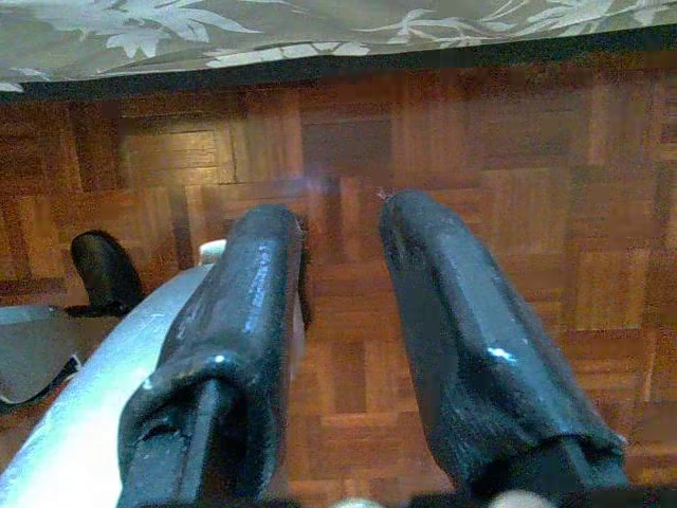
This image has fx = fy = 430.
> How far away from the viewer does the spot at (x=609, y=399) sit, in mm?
Approx. 744 millimeters.
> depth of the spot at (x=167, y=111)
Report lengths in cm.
Approx. 64.0 centimeters.
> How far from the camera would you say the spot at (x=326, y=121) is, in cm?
Approx. 64.3 centimeters.
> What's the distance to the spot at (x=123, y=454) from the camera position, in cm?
Approx. 6.3 centimeters.
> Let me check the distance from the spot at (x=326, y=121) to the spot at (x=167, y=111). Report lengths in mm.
Approx. 241 millimeters.
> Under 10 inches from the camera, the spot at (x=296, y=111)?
No.
